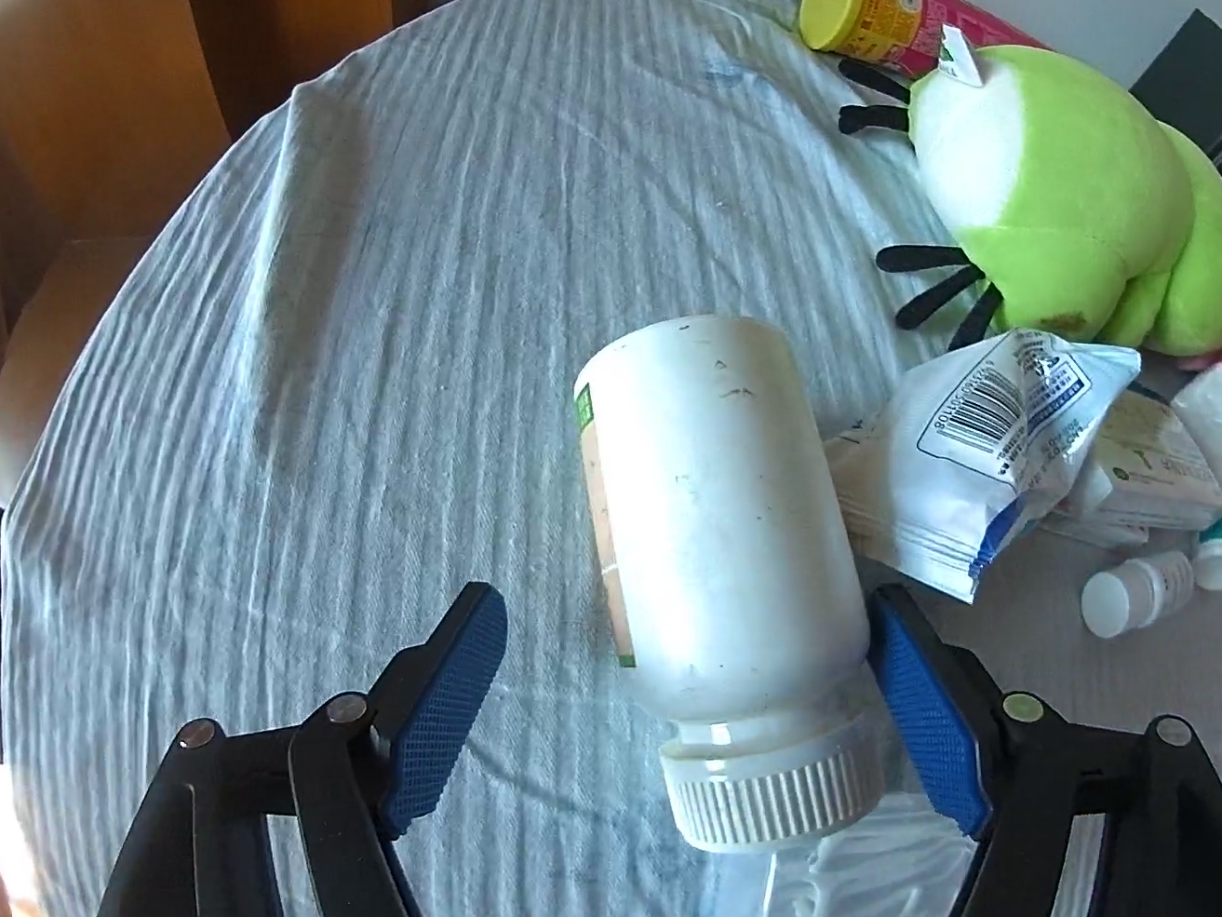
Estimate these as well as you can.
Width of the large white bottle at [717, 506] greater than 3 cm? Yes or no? yes
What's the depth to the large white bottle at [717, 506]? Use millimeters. 98 mm, roughly.
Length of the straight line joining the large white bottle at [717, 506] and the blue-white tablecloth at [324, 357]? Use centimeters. Approximately 12.1 cm.
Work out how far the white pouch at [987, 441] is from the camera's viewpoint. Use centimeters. I'd say 11.5 cm.
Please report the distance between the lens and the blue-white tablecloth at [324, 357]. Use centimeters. About 14.0 cm from the camera.
